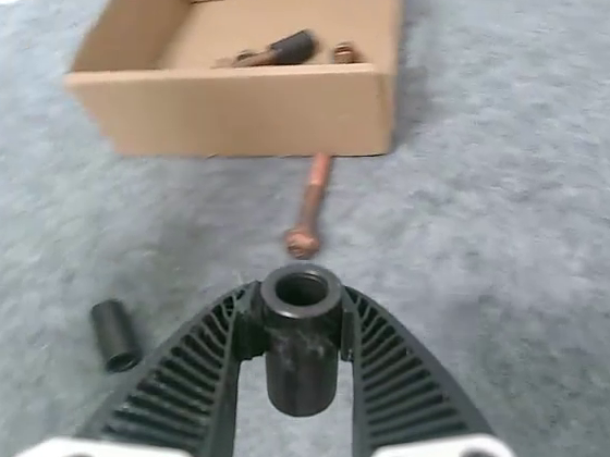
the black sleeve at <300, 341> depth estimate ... 0.118 m
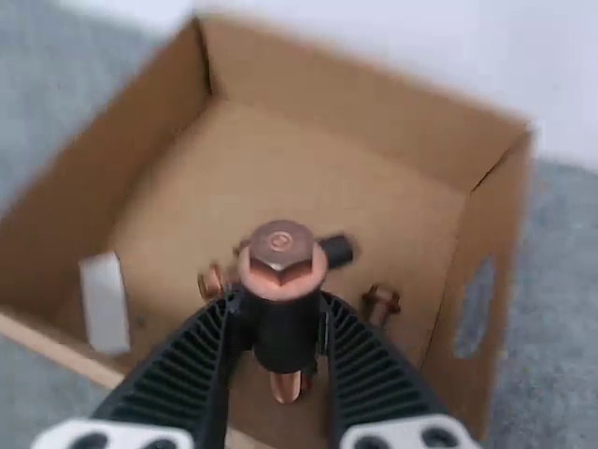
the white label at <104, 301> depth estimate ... 0.220 m
